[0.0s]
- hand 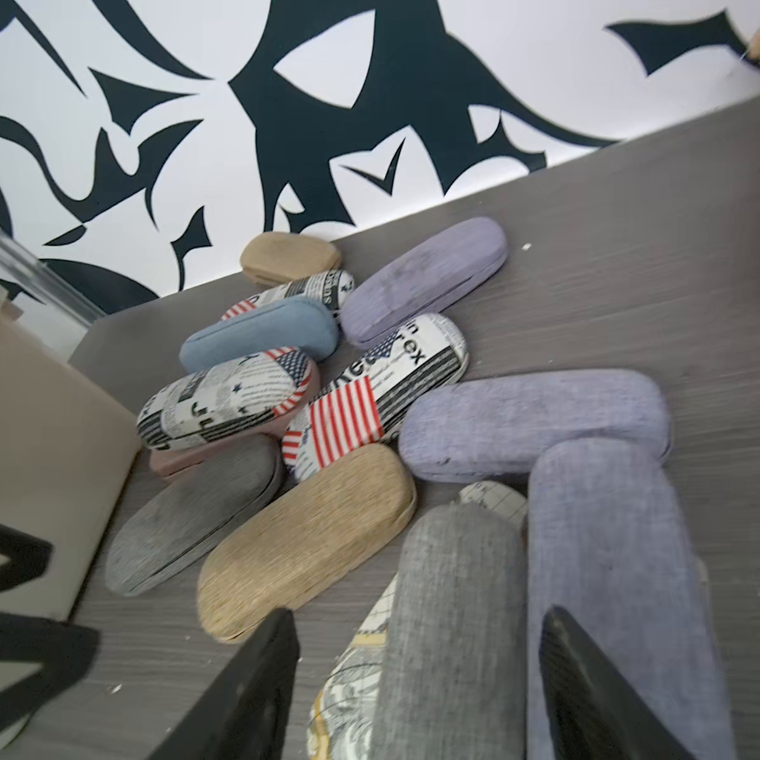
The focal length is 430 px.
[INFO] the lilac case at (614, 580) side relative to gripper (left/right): Right.
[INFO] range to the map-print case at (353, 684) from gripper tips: 0.143 m.
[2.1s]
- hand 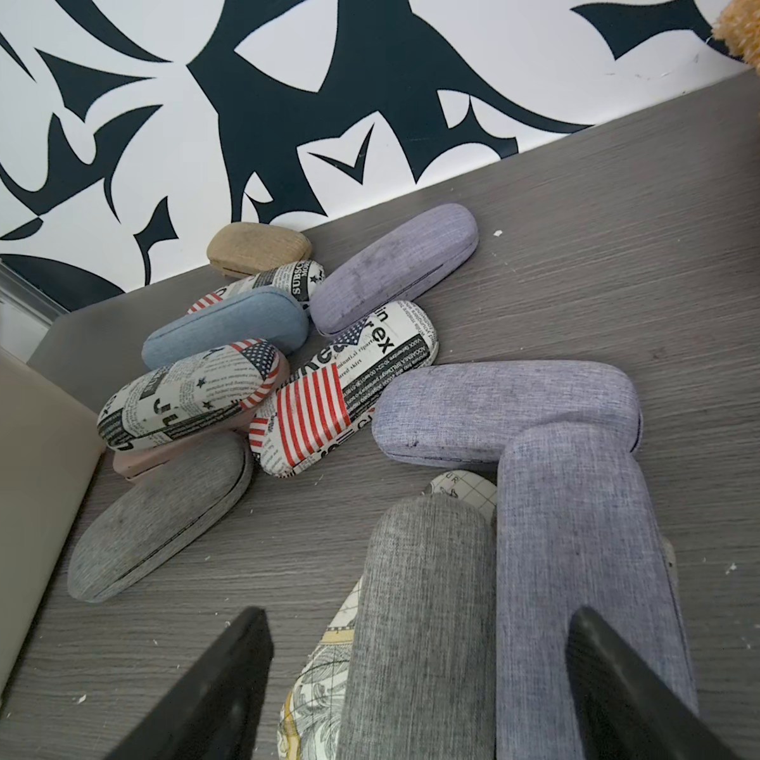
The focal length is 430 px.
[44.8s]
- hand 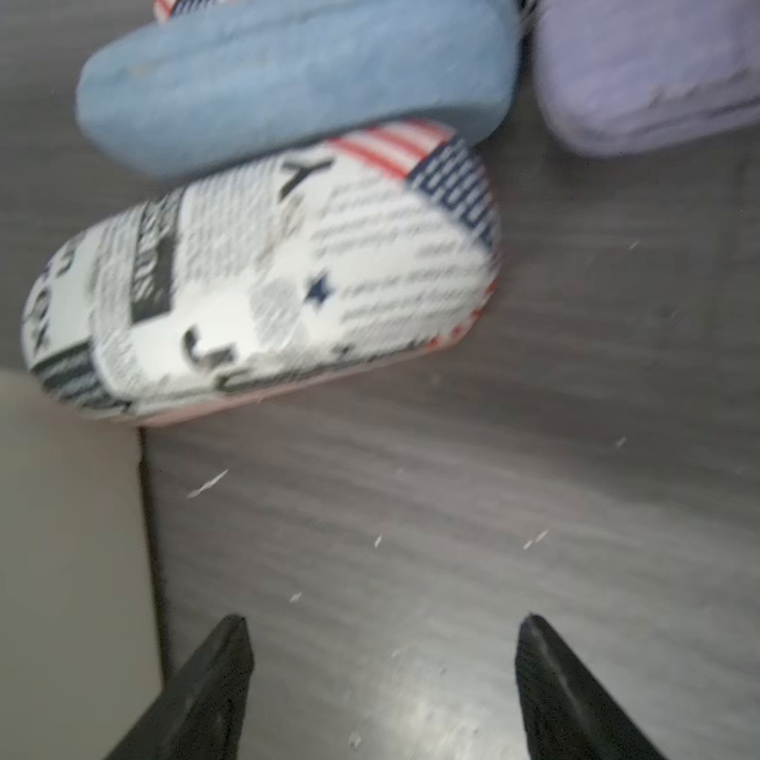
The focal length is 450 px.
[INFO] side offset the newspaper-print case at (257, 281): 0.036 m to the left.
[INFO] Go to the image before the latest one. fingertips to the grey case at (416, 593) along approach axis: 0.053 m.
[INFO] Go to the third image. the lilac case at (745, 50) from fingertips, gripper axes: 0.089 m to the right, 0.107 m up and 0.074 m forward.
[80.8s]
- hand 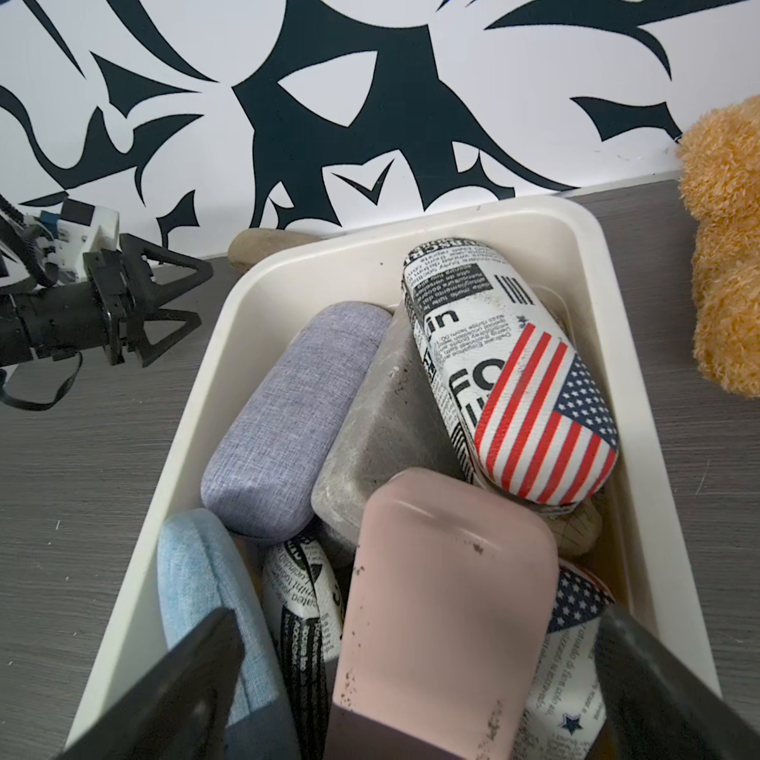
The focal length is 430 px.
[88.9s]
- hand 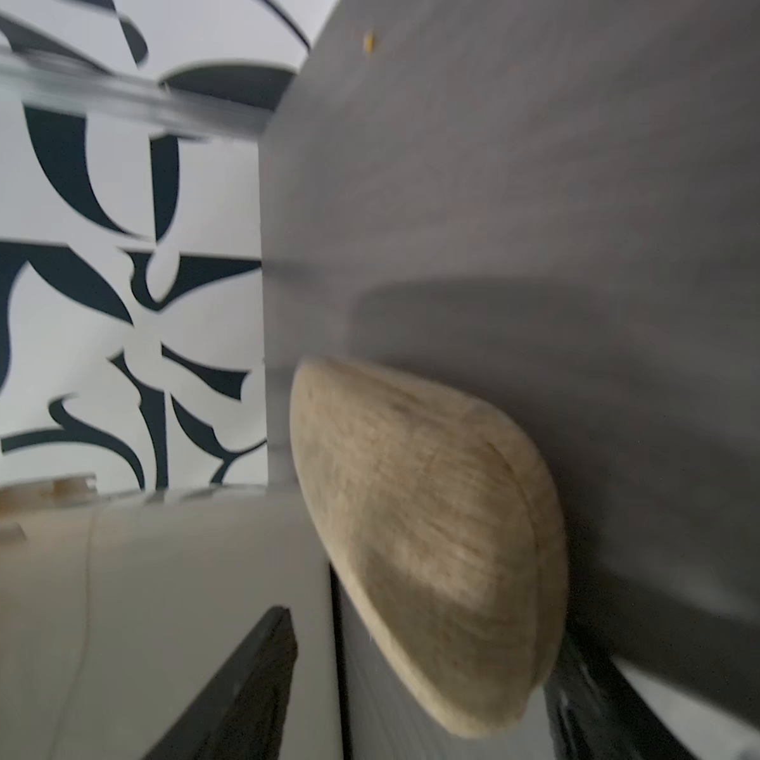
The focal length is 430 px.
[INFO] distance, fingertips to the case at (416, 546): 0.019 m.
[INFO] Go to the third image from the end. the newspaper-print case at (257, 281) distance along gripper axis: 0.055 m.
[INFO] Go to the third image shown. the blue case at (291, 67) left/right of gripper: Left.
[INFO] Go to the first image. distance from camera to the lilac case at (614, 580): 0.157 m.
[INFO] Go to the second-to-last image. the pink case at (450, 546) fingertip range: 0.044 m.
